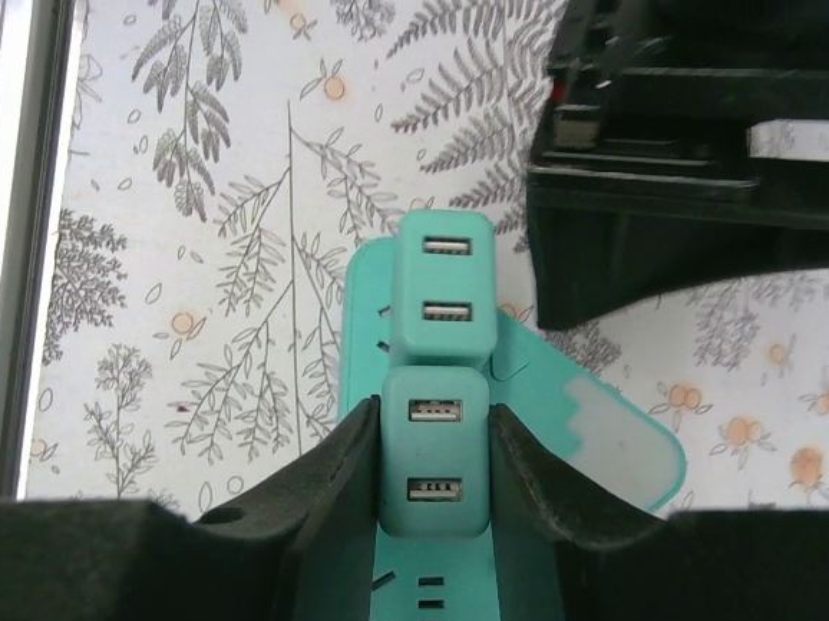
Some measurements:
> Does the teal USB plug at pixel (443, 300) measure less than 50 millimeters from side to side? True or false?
true
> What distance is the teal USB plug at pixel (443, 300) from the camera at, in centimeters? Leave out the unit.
13.7
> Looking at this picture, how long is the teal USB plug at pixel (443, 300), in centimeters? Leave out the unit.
3.9
